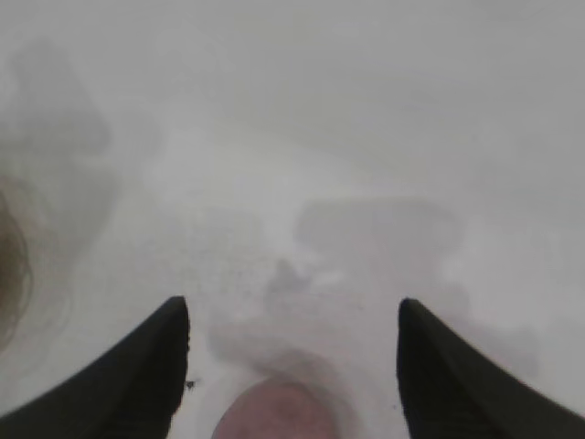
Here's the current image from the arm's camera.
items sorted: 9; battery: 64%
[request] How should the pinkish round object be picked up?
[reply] Gently, with a finger on each side.
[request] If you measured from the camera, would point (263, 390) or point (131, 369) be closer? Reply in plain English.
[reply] Out of point (263, 390) and point (131, 369), closest to the camera is point (131, 369).
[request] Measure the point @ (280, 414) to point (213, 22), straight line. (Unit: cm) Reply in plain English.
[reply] The estimated distance from point (213, 22) to the point @ (280, 414) is 21 cm.
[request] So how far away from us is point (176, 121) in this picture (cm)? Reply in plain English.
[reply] As far as I can tell, point (176, 121) is 27 cm from the camera.
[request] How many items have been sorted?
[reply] 9 items have been sorted.
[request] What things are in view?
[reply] Two dark gripper fingers, a pinkish round object, a brownish object at the left edge, and a pale surface.
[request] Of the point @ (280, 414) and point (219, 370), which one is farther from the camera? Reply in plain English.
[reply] Comparing how far point (219, 370) and the point @ (280, 414) are from the camera, the farther is point (219, 370).
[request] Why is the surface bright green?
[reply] The surface isn't green; it's a pale grey-white.
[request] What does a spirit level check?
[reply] It checks whether a surface is level or upright.
